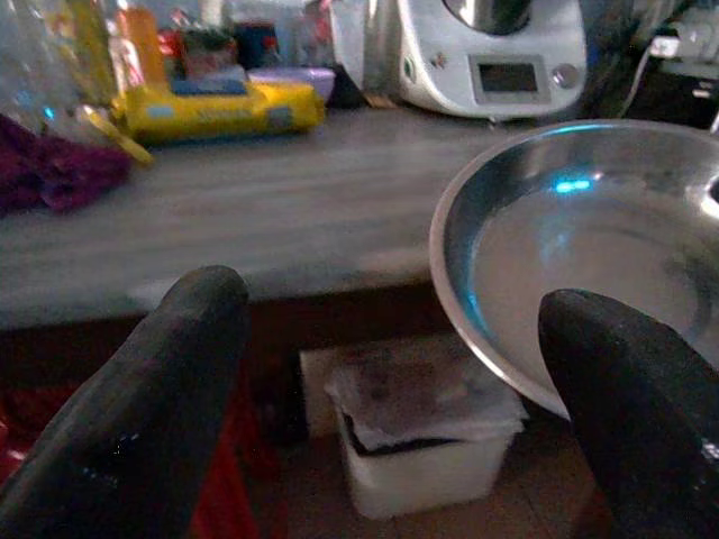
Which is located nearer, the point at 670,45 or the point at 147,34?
the point at 147,34

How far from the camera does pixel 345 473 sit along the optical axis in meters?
0.897

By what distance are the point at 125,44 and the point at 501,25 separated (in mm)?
538

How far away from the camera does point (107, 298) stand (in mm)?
273

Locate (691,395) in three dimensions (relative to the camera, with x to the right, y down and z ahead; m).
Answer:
(0.046, 0.018, 0.064)

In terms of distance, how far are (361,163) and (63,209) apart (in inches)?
11.17

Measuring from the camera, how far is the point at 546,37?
2.274 ft

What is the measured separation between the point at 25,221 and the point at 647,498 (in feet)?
1.434

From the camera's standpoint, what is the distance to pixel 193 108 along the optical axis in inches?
21.07

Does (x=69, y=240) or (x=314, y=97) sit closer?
(x=69, y=240)

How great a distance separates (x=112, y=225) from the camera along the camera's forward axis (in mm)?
360

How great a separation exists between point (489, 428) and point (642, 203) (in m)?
0.636

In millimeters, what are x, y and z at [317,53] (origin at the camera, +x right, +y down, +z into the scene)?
(-84, -380, 810)

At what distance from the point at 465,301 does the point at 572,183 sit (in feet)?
0.307

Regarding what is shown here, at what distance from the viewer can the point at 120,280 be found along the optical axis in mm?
289

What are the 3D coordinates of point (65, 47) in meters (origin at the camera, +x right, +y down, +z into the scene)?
(-0.453, -0.334, 0.690)

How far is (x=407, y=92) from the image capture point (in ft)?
2.457

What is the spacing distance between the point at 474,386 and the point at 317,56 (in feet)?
2.145

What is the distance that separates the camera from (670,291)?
0.208m

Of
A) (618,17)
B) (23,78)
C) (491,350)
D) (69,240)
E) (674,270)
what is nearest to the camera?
(491,350)

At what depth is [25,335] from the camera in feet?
0.868

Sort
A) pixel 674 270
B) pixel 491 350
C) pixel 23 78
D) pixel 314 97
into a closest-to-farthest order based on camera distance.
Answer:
pixel 491 350, pixel 674 270, pixel 314 97, pixel 23 78

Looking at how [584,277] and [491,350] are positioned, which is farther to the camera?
[584,277]
